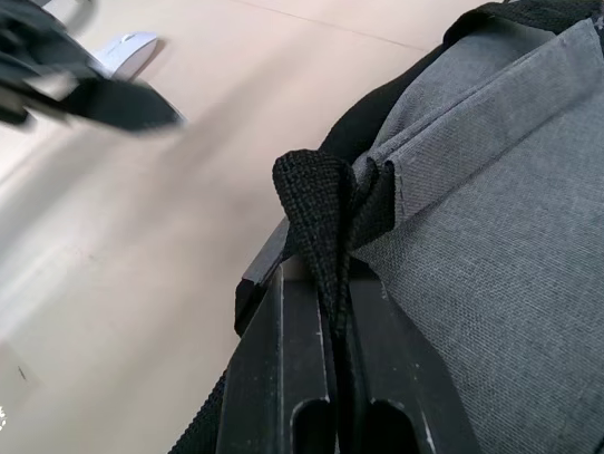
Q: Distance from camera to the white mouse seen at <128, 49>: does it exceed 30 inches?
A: Nope.
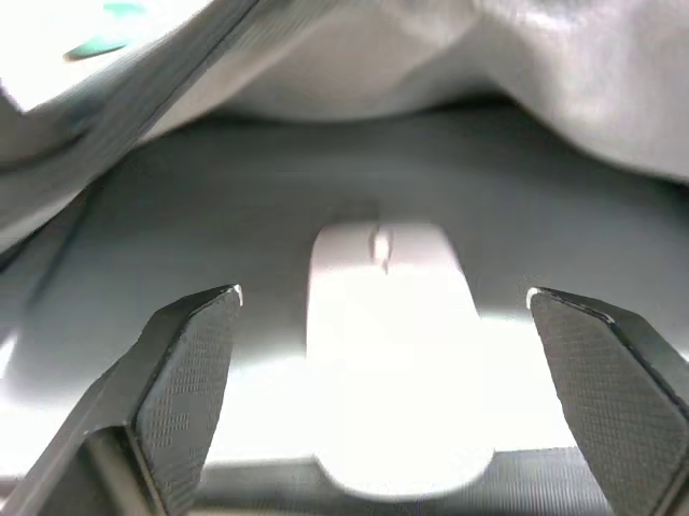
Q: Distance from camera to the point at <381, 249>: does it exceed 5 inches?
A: Yep.
